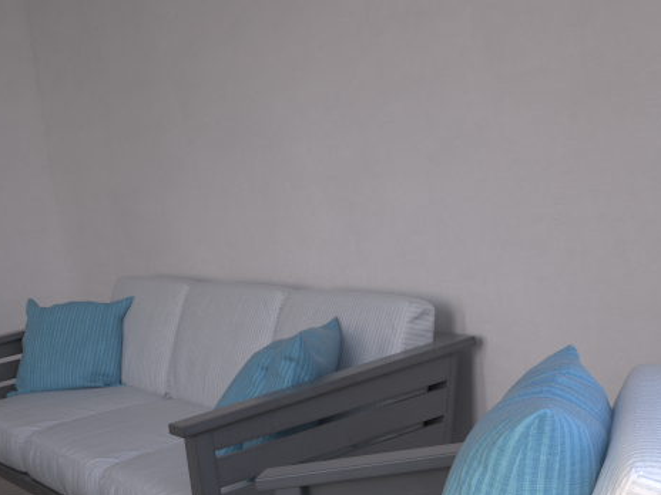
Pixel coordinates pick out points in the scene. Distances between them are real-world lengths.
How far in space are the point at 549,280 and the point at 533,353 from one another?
0.65 feet

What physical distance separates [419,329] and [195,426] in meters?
0.66

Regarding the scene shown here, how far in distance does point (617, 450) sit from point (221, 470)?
1.45 m

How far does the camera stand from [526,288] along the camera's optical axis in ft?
9.84

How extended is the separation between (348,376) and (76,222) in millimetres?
2970

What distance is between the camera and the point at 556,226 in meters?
2.87

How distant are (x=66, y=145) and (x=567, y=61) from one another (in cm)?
330

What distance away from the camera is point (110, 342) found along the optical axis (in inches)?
178

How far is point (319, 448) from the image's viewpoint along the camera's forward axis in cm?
294

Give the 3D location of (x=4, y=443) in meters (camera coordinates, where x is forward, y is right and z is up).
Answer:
(4.11, -1.04, -0.63)

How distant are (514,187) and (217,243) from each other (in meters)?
1.69

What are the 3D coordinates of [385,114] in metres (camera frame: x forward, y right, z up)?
(3.42, 0.15, 0.36)

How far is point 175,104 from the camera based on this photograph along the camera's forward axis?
4574 millimetres

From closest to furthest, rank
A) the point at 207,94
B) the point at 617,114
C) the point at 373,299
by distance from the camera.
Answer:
the point at 617,114 < the point at 373,299 < the point at 207,94

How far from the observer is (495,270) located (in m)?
3.10

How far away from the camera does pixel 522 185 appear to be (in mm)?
2960

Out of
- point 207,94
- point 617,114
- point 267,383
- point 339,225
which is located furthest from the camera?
point 207,94

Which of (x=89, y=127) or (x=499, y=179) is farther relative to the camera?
(x=89, y=127)

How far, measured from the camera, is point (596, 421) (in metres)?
1.65

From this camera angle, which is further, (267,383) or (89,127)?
(89,127)

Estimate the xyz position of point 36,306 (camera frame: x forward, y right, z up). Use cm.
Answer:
(466, -106, -22)

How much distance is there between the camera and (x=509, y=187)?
3.00 meters

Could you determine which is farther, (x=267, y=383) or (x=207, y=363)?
(x=207, y=363)
